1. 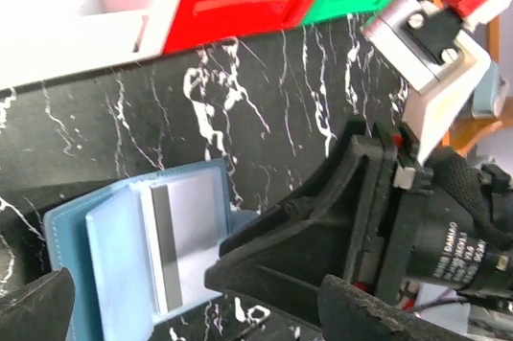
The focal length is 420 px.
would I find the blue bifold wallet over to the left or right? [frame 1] left
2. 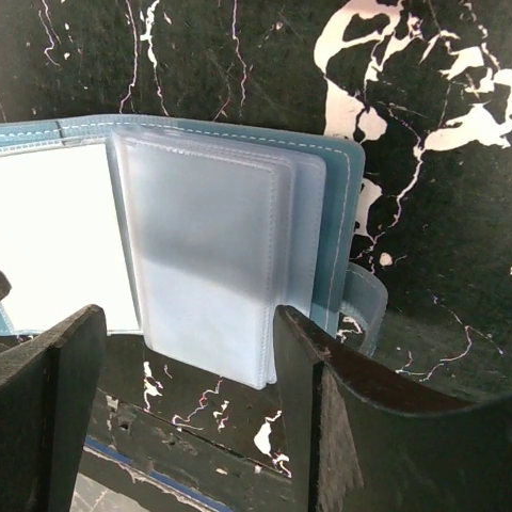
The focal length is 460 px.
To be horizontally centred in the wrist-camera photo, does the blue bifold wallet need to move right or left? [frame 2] right
